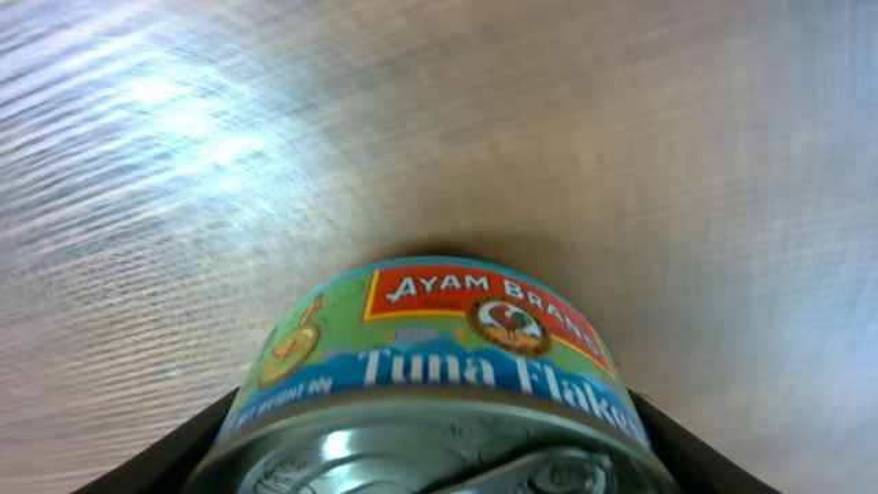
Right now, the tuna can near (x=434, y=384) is 1.6 inches from the gripper tips.
